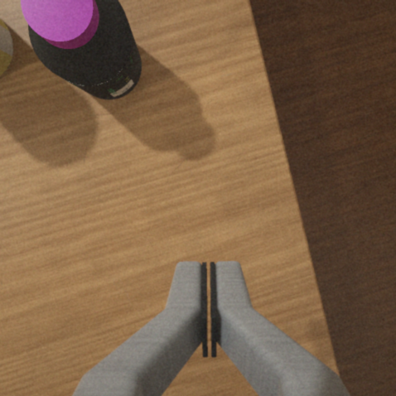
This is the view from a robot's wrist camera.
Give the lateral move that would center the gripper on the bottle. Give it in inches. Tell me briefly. Just about 2 in left.
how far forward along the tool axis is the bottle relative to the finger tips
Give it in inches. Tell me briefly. Still 4 in.
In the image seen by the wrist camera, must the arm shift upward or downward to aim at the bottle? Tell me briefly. Head up to aim at the bottle.
